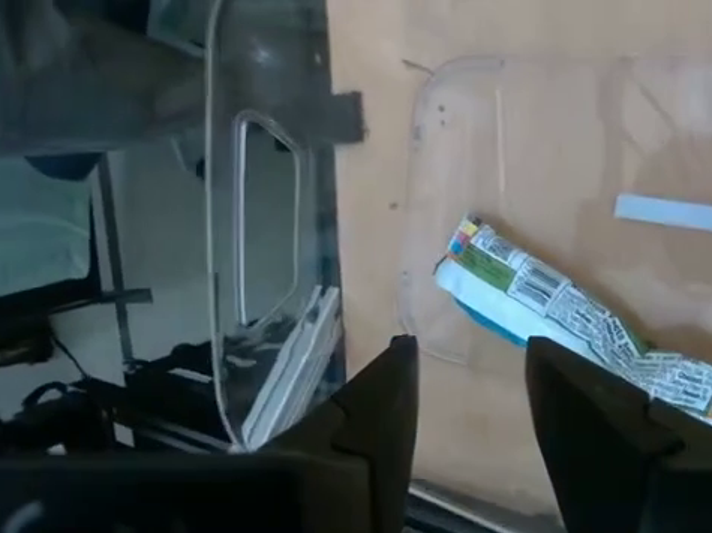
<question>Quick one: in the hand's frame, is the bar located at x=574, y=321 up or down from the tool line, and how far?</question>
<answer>down: 3.4cm</answer>
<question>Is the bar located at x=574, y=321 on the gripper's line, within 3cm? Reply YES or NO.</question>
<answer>NO</answer>
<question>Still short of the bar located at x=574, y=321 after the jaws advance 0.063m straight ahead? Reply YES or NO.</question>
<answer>YES</answer>
